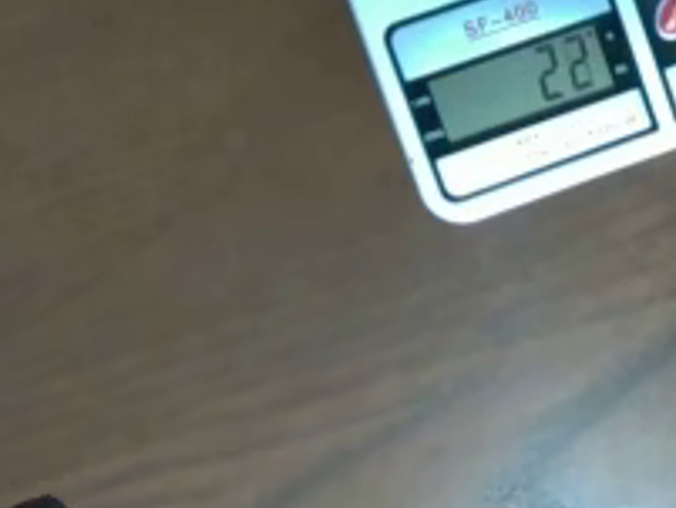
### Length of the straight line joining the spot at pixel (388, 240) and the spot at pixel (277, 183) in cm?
3.8

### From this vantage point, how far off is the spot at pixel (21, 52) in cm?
36.1

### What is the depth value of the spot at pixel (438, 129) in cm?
32.4

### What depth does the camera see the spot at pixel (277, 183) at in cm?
35.0

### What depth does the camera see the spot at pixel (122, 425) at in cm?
35.8

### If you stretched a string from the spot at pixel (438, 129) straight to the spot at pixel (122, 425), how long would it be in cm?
13.0

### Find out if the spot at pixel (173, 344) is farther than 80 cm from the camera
Nope.

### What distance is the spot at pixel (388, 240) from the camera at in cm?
34.5

